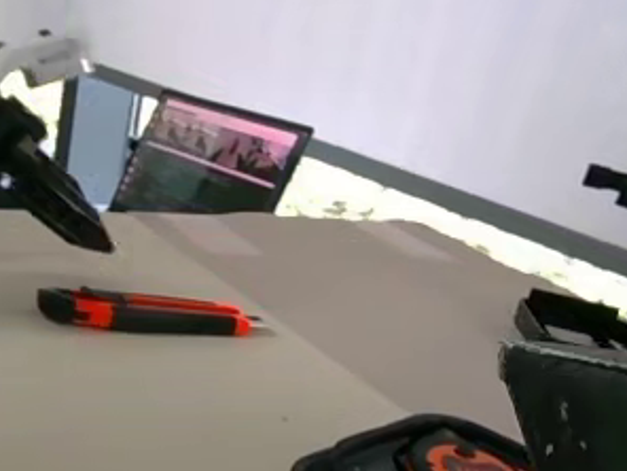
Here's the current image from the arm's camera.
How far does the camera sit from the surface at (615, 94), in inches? 40.0
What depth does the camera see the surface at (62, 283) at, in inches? 22.3
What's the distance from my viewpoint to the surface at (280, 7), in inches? 53.5
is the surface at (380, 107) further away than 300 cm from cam No.
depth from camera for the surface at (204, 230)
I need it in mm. 786
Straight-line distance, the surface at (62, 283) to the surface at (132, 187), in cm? 67.4
